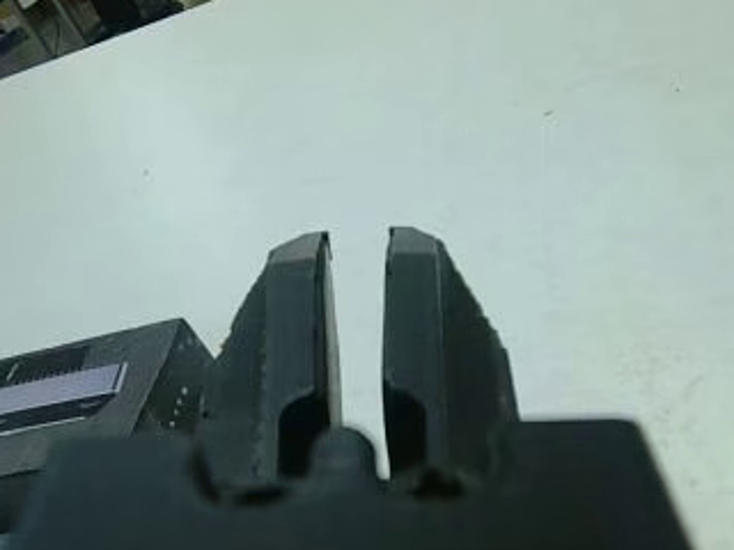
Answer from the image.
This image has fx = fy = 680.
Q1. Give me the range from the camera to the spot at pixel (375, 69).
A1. 385 mm

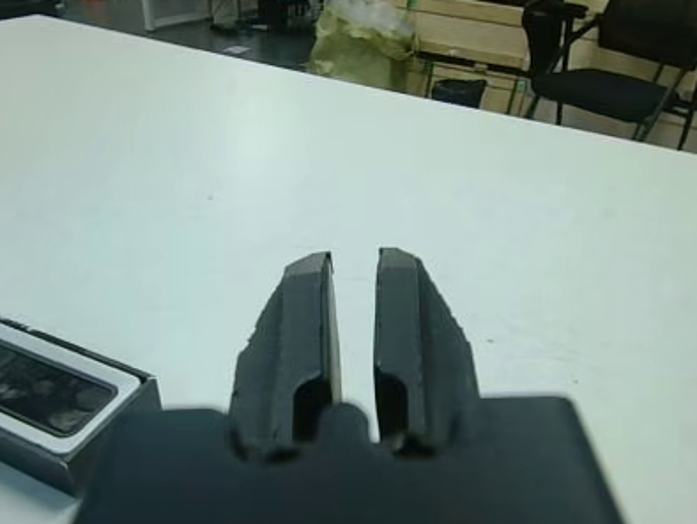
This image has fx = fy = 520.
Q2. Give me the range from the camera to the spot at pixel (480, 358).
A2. 276 mm

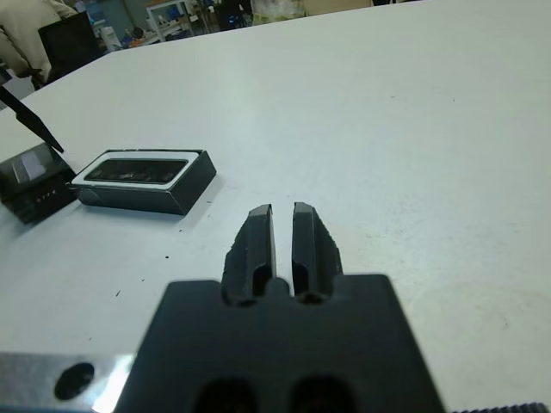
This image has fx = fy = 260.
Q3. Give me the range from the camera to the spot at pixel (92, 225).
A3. 190 mm

